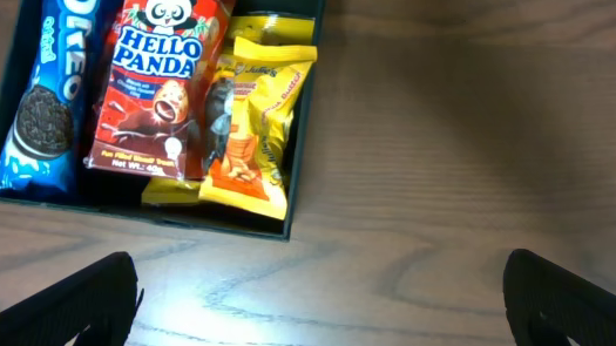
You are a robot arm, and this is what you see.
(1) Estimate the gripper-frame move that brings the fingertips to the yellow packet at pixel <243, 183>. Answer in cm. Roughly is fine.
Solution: 5 cm to the left / 6 cm down / 14 cm forward
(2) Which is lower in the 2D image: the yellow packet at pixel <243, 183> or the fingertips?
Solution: the fingertips
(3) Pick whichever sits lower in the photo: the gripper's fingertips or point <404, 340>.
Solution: point <404, 340>
